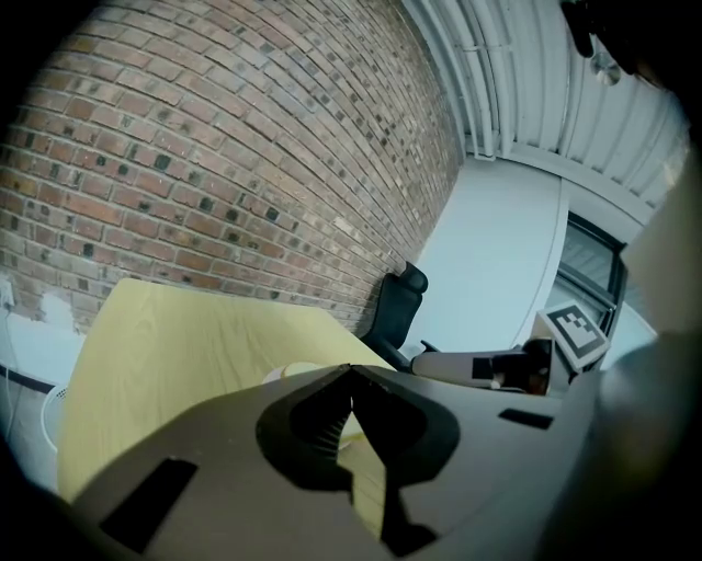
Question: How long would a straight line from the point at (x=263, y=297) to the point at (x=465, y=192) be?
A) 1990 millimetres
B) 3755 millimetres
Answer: A) 1990 millimetres

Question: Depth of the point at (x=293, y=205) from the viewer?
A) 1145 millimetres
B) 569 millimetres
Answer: B) 569 millimetres

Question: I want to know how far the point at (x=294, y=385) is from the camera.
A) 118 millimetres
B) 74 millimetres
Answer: B) 74 millimetres

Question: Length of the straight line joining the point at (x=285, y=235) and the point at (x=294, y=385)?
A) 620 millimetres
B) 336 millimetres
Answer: A) 620 millimetres

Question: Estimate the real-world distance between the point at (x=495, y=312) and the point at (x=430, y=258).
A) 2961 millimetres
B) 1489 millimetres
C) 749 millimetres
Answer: C) 749 millimetres

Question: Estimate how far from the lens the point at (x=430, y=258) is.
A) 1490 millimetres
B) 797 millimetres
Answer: A) 1490 millimetres

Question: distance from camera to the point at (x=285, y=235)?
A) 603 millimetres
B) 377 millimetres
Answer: A) 603 millimetres

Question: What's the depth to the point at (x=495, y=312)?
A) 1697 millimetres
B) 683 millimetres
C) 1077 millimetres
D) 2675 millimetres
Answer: C) 1077 millimetres

